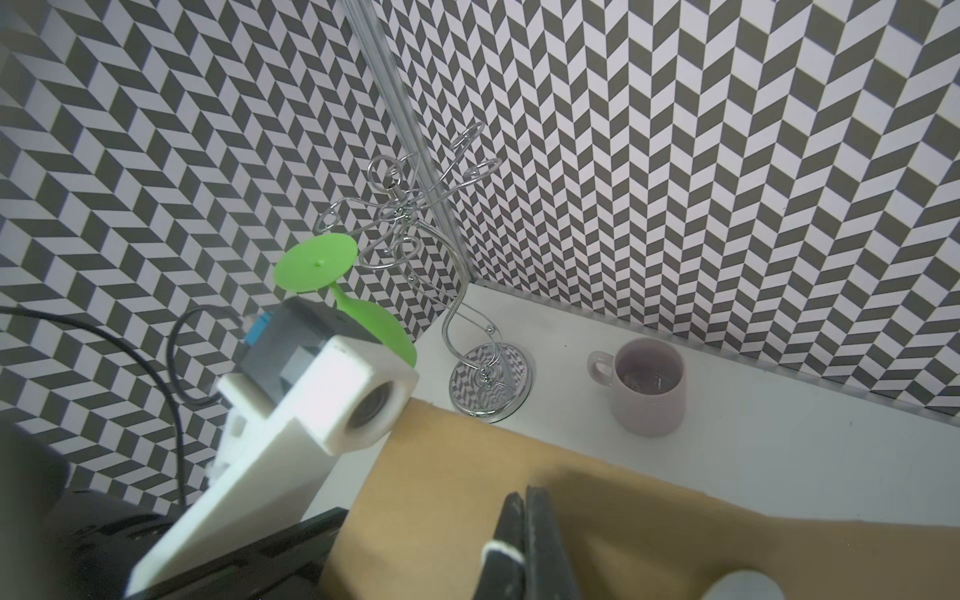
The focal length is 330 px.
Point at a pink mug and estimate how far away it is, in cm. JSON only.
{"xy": [645, 378], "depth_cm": 47.4}
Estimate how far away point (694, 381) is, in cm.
50.2
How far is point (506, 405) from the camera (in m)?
0.538
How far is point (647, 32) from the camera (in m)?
0.333
